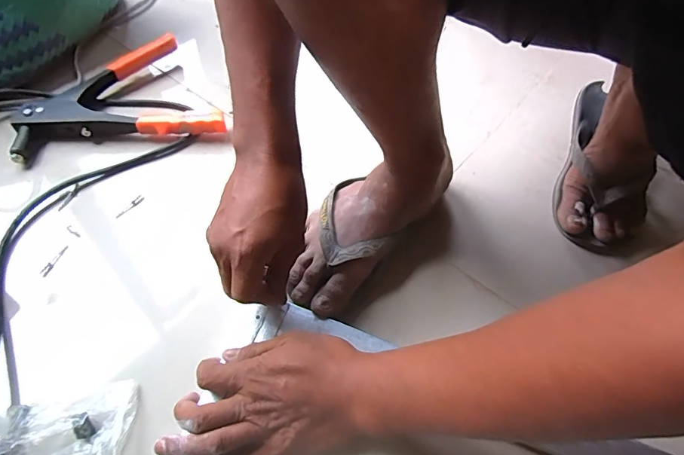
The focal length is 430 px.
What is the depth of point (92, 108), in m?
0.545
